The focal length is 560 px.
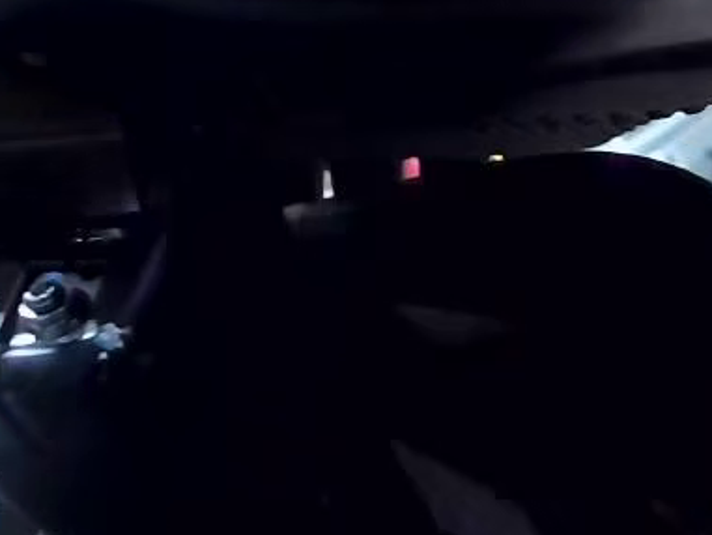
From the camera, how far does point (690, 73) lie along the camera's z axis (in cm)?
6.1

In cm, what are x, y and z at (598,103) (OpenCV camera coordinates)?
(2.7, -1.8, 6.3)

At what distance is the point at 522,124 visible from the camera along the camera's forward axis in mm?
64

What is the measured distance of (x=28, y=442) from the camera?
2.31 inches

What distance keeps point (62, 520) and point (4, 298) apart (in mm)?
26

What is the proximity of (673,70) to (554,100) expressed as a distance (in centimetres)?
1.3

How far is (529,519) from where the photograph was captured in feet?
0.226

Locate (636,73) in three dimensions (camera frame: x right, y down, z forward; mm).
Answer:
(30, -21, 60)

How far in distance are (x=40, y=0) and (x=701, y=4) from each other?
6.3 centimetres

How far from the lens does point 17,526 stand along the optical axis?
0.074 metres

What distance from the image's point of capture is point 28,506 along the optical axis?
64 millimetres

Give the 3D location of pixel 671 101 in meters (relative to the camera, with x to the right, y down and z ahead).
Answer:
(0.036, -0.019, 0.064)

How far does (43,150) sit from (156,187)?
0.037 feet

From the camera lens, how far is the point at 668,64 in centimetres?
5.9

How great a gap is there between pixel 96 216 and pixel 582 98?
55 millimetres

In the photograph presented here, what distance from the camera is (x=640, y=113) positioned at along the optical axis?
0.213 ft

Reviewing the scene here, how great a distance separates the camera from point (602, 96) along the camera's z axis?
0.203 ft
